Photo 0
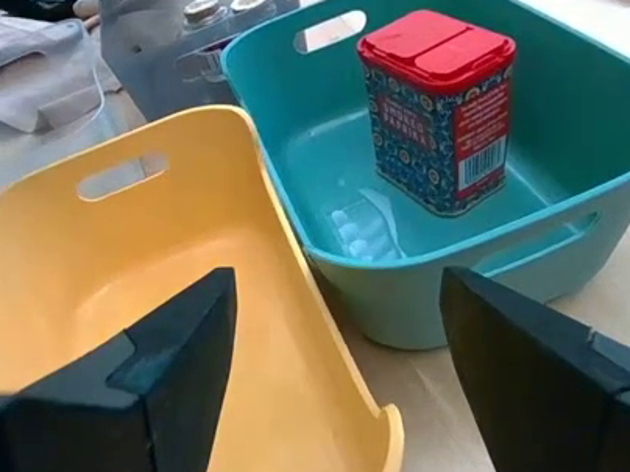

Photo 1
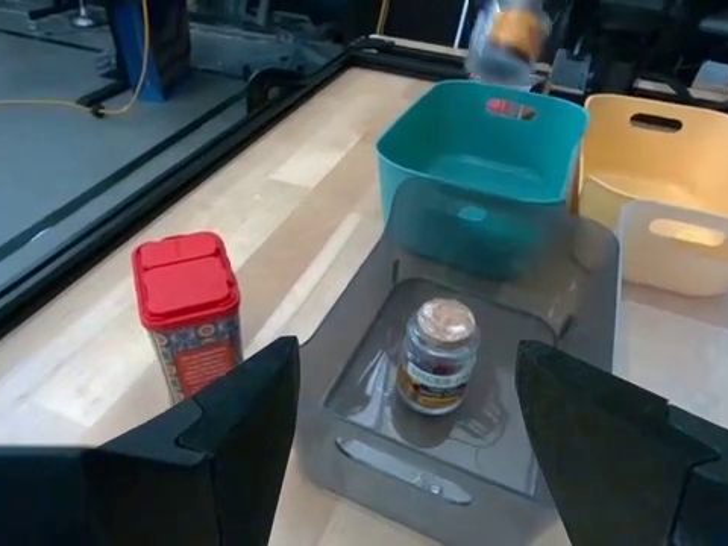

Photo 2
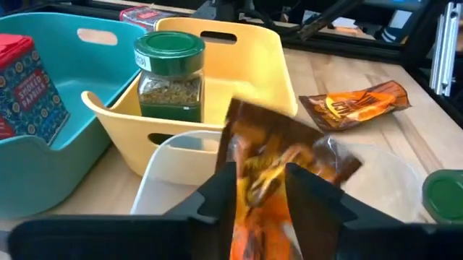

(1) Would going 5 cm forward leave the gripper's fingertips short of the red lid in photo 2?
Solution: yes
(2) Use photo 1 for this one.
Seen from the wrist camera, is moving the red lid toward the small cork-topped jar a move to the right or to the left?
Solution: right
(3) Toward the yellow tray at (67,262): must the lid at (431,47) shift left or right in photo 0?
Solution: left
